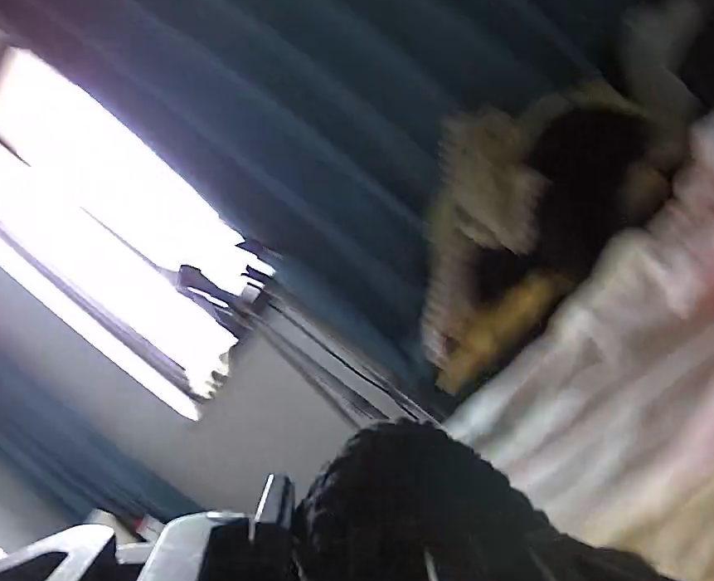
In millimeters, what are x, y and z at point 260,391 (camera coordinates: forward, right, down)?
(2001, -316, 329)

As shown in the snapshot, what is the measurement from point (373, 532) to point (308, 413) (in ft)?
6.400

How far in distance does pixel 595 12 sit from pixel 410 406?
115.7 centimetres

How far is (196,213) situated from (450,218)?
866mm

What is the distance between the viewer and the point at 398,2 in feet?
4.995

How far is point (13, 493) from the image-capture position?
2022mm

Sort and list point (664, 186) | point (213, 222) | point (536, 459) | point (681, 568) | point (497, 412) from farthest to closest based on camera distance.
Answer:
point (213, 222) → point (664, 186) → point (497, 412) → point (536, 459) → point (681, 568)

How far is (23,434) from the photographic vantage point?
81.03 inches

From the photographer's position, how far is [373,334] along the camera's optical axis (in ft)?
5.440

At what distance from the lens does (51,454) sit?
2.070 metres

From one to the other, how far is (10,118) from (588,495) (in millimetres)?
2197

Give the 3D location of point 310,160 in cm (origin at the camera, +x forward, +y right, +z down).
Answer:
(167.6, -12.5, -35.8)

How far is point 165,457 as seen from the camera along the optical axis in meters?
2.139

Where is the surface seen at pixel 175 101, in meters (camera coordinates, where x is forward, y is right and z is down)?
(1.653, -0.506, -0.544)

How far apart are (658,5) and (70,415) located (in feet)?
7.319

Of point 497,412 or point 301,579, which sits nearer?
point 301,579

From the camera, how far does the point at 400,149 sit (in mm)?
1646

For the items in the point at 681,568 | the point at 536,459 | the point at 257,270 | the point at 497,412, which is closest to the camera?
the point at 681,568

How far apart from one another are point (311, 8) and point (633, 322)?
4.461 ft

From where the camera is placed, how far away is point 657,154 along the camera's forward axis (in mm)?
1100

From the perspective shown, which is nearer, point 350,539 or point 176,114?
point 350,539

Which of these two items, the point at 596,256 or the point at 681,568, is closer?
the point at 681,568

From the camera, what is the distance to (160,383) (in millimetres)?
2091
